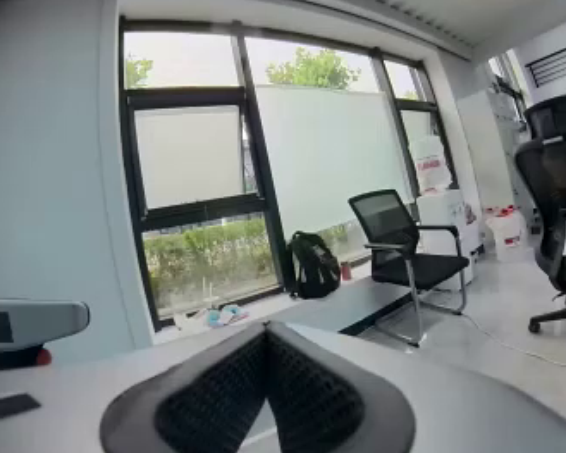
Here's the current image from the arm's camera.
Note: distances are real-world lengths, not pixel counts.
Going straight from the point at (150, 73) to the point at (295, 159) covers 4.2 feet.
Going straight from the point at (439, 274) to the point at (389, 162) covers 4.9 feet.
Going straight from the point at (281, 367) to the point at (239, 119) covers 6.4 feet.
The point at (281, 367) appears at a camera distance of 0.3 feet.
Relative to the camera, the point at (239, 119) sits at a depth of 6.0 feet.
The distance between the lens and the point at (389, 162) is 8.4 feet.
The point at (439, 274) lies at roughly 4.6 feet from the camera.
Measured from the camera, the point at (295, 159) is 6.6 feet away.
